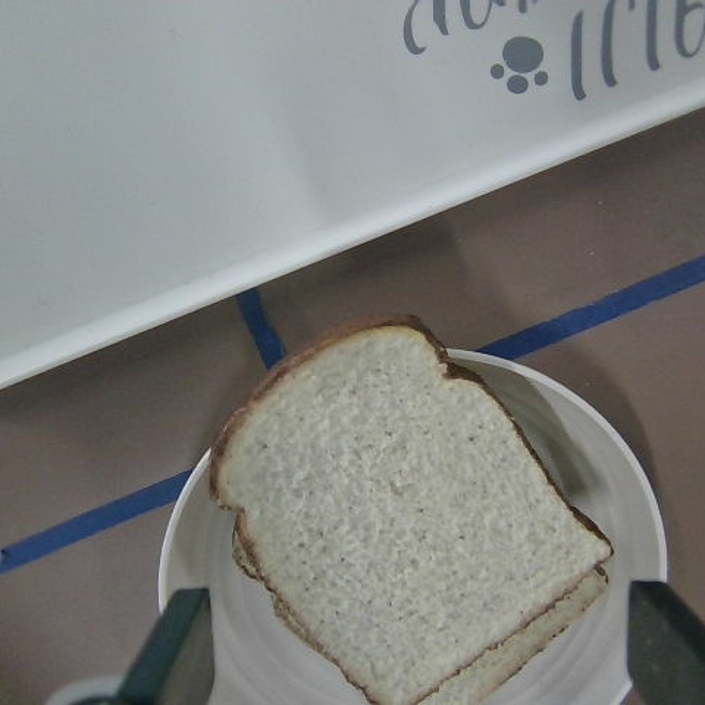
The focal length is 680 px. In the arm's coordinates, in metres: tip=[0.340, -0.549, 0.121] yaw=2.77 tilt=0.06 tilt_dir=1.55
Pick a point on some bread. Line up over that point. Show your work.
Bread: pixel (406, 528)
Going straight down, the gripper lands at: (396, 495)
Gap right in the image ~ 0.003 m
Gap up in the image ~ -0.012 m
Image right, in the arm's axes = (cos(yaw), sin(yaw)) = (cos(2.77), sin(2.77)) = (-0.932, 0.363)
Image up, in the arm's axes = (-sin(yaw), cos(yaw)) = (-0.363, -0.932)
Move = gap right * image right + gap up * image up = 0.003 * (-0.932, 0.363) + (-0.012) * (-0.363, -0.932) = (0.002, 0.012) m
New position = tip + move = (0.340, -0.549) + (0.002, 0.012) = (0.342, -0.537) m
Distance to move = sqrt(0.002**2 + 0.012**2) = 0.012 m
Lined up before the move (within 0.02 m)? 0.012 < 0.02, so yes
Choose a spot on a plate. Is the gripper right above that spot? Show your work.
Plate: pixel (265, 664)
Going straight down, the gripper lands at: (396, 495)
Gap right in the image ~ -0.054 m
Gap up in the image ~ -0.091 m
Image right, in the arm's axes = (cos(yaw), sin(yaw)) = (cos(2.77), sin(2.77)) = (-0.932, 0.363)
Image up, in the arm's axes = (-sin(yaw), cos(yaw)) = (-0.363, -0.932)
Move = gap right * image right + gap up * image up = -0.054 * (-0.932, 0.363) + (-0.091) * (-0.363, -0.932) = (0.083, 0.065) m
New position = tip + move = (0.340, -0.549) + (0.083, 0.065) = (0.423, -0.484) m
Distance to move = sqrt(0.083**2 + 0.065**2) = 0.105 m
Lined up (within 0.02 m)? 0.105 >= 0.02, so no
